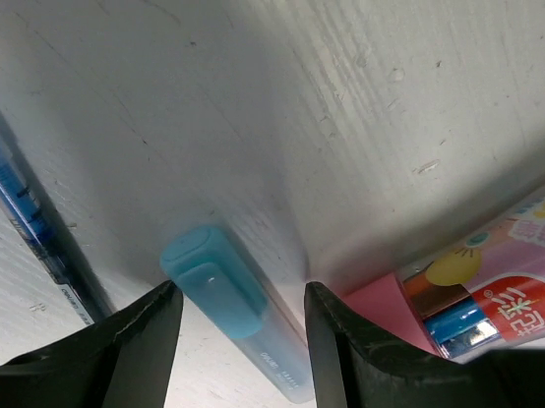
Prompt: Mirror this picture across its horizontal midline: is the pink tube near (517, 265) now left or right of centre?
Response: Right.

Prompt: If the two objects switched spots, which would shift right in the camera's view, the blue pen near (16, 197) or the pale blue highlighter near (237, 315)?
Response: The blue pen.

Prompt: Rotate this image 180 degrees: would the pink tube near (517, 265) then appear lower than the blue pen near (16, 197)?
Response: No.

Prompt: A point one quarter of the way from the blue pen near (16, 197) toward the pale blue highlighter near (237, 315) lies on which side of the blue pen near (16, 197), right or left?
Response: Right.

Prompt: Camera's-eye view: which sideways move, left or right, would risk hitting the pink tube near (517, 265)?
Response: Right.

